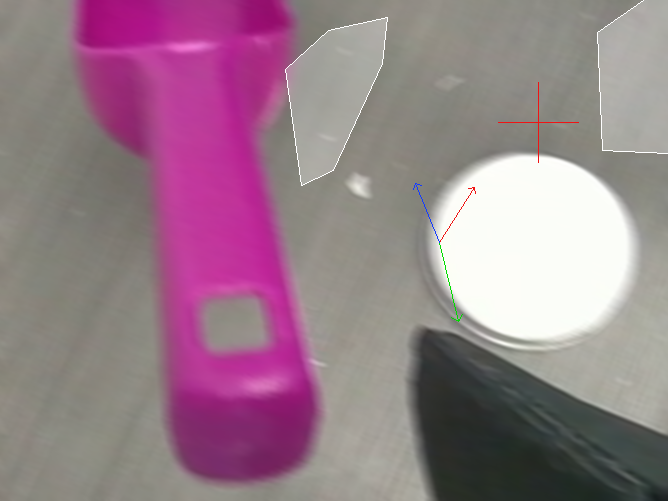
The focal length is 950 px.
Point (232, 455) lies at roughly 0.141 meters from the camera.
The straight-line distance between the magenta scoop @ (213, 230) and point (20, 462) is 0.280 meters.
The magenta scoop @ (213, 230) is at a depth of 0.164 meters.
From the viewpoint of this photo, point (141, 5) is 0.286 meters away.
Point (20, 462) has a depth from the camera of 0.400 meters.
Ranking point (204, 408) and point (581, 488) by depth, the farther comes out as point (204, 408).
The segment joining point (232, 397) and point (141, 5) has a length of 0.184 meters.
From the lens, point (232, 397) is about 0.137 meters away.
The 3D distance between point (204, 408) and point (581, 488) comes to 0.059 meters.
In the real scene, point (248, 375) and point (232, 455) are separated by 0.013 meters, point to point.
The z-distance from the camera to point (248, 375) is 0.137 meters.
